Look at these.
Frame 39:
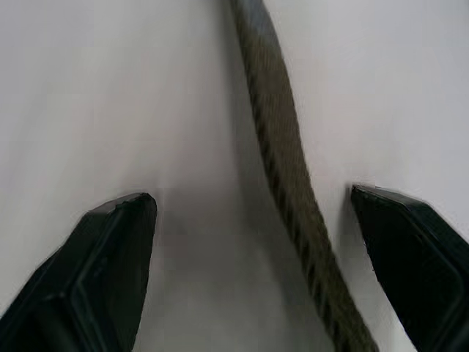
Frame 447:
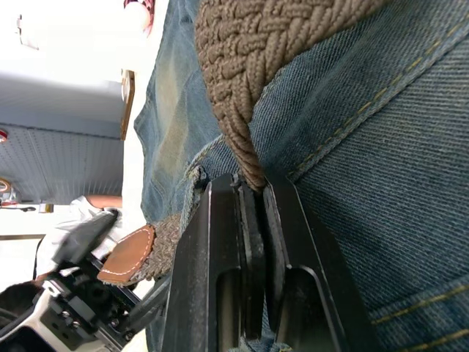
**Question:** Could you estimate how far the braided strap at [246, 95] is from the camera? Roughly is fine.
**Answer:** approx. 7 cm

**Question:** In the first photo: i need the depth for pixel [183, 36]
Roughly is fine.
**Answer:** approx. 12 cm

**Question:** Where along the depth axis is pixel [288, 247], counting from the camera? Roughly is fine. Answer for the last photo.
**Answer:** approx. 6 cm

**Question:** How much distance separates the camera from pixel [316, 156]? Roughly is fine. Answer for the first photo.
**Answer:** approx. 10 cm

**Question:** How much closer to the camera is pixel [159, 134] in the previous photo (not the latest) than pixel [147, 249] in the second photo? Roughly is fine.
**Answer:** 5 cm

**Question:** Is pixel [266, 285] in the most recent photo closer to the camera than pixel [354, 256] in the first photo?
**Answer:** yes

